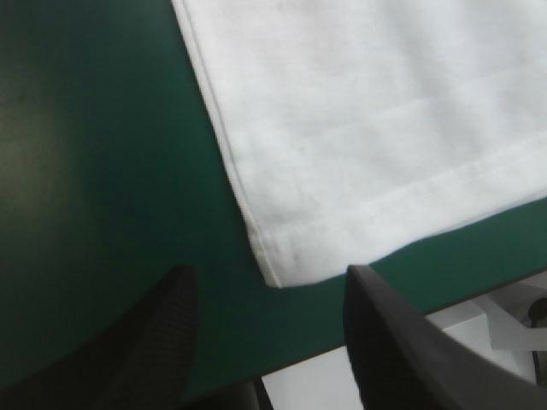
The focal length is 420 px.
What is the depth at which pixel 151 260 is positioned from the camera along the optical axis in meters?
0.15

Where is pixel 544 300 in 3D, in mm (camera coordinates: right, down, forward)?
(257, 110, 401)

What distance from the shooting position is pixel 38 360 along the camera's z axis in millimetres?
152

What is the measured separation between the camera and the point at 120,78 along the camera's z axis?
0.425 ft

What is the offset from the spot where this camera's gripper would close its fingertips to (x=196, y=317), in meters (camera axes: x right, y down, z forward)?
(-0.022, 0.005, -0.004)

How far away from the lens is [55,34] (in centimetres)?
12.3

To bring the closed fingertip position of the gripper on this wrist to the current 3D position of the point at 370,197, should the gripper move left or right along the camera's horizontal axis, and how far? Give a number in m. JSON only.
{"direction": "right", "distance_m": 0.035}

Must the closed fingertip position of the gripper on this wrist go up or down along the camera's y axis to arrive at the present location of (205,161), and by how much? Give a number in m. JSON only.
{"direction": "up", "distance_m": 0.039}

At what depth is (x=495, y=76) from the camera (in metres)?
0.15

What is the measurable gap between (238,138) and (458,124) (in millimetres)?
80

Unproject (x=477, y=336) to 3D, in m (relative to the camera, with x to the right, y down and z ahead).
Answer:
(0.196, 0.144, 0.404)

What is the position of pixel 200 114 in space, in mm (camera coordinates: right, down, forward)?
(-23, -23, 137)

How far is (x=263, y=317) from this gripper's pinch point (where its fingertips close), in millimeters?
49

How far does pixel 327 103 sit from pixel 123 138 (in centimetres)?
6.7

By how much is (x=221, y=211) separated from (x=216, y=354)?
6.0 cm

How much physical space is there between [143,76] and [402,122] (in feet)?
0.29

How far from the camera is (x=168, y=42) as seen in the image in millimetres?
129

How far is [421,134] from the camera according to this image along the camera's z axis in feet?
0.50

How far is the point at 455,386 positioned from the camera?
0.06m

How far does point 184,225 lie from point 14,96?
6.5 cm

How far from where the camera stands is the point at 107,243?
0.14 metres

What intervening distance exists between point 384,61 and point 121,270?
0.375 feet
